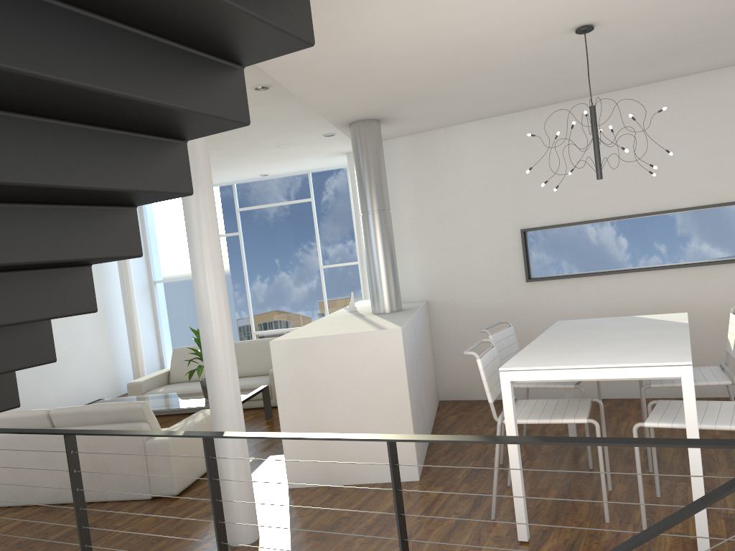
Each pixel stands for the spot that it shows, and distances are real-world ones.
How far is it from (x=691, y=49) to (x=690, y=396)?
232 cm

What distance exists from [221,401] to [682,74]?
3.64 metres

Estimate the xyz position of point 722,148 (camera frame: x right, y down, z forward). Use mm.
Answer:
(2358, -957, 4227)

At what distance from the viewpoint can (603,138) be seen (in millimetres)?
4540

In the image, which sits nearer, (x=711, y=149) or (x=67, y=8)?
(x=67, y=8)

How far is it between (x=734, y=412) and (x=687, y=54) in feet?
7.42

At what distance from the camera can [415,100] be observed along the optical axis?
4036 millimetres

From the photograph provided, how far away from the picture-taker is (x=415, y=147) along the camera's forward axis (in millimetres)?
5170

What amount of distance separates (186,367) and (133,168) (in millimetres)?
4992

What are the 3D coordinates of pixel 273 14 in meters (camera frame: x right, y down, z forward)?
(-0.23, -0.68, 1.57)

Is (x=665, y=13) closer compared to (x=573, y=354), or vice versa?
(x=573, y=354)

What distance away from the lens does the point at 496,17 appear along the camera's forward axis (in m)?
2.74

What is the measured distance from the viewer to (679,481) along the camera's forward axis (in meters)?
3.04

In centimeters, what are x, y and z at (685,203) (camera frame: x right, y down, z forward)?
(218, -61, 435)

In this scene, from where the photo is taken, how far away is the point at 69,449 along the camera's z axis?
2.46m

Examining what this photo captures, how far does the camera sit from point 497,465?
2.83 metres

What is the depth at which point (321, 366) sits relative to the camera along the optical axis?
11.6 ft

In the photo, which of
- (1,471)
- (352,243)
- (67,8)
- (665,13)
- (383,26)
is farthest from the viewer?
(352,243)

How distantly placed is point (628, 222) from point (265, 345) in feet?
11.7

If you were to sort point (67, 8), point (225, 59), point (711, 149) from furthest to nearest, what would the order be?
1. point (711, 149)
2. point (225, 59)
3. point (67, 8)

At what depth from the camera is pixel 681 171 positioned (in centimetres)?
434

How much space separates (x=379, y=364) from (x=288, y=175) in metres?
4.98

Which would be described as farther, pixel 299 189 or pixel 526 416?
pixel 299 189
